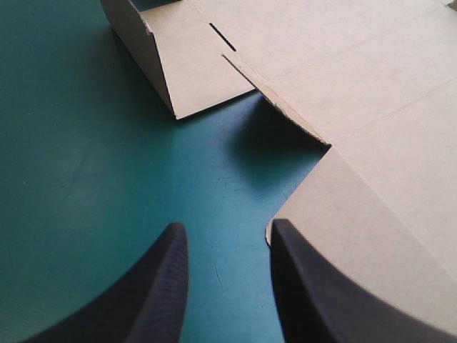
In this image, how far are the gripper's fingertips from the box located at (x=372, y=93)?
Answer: About 29.2 cm.
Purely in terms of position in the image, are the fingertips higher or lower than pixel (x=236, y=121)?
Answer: Lower.
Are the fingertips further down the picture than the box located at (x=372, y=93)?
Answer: Yes.
